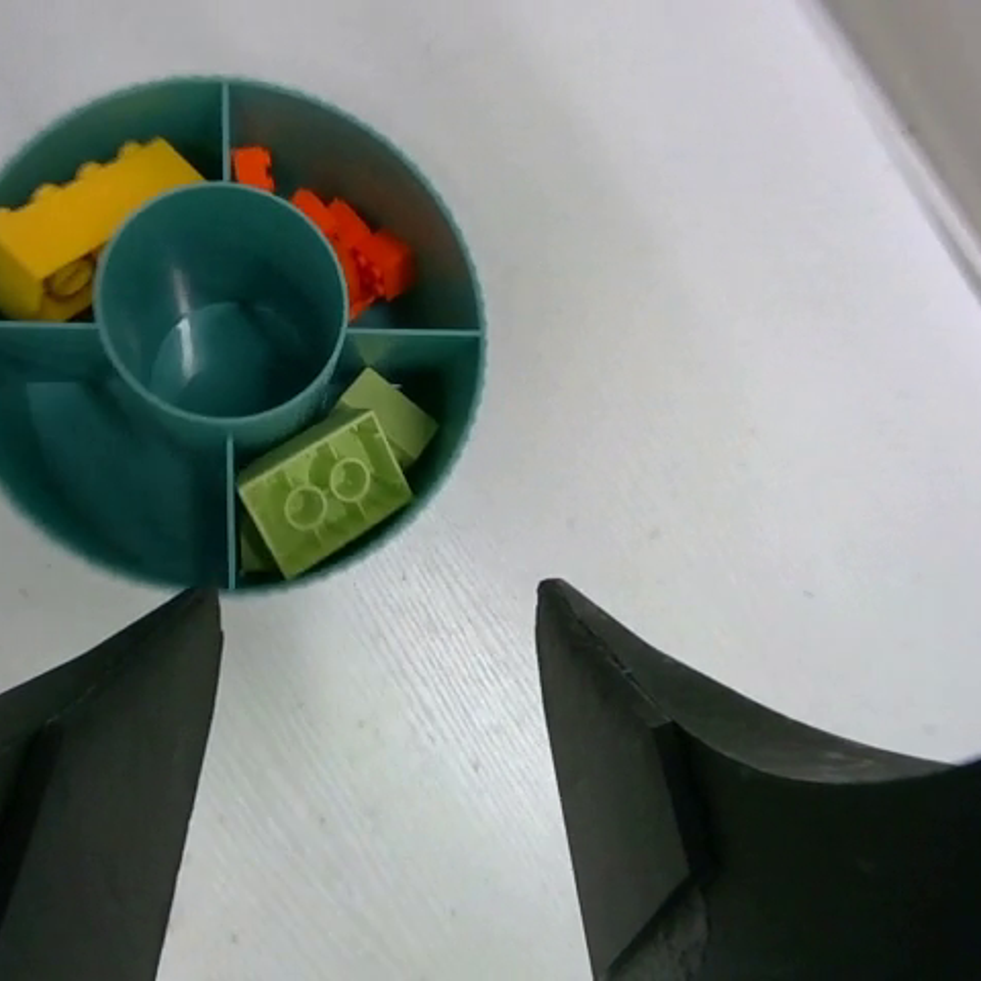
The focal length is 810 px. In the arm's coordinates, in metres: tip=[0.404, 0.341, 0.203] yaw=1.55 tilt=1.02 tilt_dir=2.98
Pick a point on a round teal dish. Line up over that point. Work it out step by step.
Round teal dish: at (182, 383)
Where the gripper would land: (303, 604)
Gap right in the image ≈ -0.046 m
Gap up in the image ≈ 0.078 m
Image right, in the arm's axes = (cos(yaw), sin(yaw)) = (cos(1.55), sin(1.55)) = (0.021, 1.000)
Image up, in the arm's axes = (-sin(yaw), cos(yaw)) = (-1.000, 0.021)
Move = gap right · image right + gap up · image up = -0.046 · (0.021, 1.000) + 0.078 · (-1.000, 0.021) = (-0.079, -0.044) m
Goal = tip + move = (0.404, 0.341) + (-0.079, -0.044) = (0.325, 0.297) m
Distance to move = √((-0.079)² + (-0.044)²) = 0.090 m
Lined up before moving (within 0.02 m)? 0.090 ≥ 0.02, so no
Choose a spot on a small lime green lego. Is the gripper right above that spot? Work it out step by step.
Small lime green lego: at (323, 489)
Where the gripper would land: (303, 604)
Gap right in the image ≈ -0.001 m
Gap up in the image ≈ 0.033 m
Image right, in the arm's axes = (cos(yaw), sin(yaw)) = (cos(1.55), sin(1.55)) = (0.021, 1.000)
Image up, in the arm's axes = (-sin(yaw), cos(yaw)) = (-1.000, 0.021)
Move = gap right · image right + gap up · image up = -0.001 · (0.021, 1.000) + 0.033 · (-1.000, 0.021) = (-0.033, 0.000) m
Goal = tip + move = (0.404, 0.341) + (-0.033, 0.000) = (0.371, 0.341) m
Distance to move = √((-0.033)² + 0.000²) = 0.033 m
Lined up (within 0.02 m)? 0.033 ≥ 0.02, so no
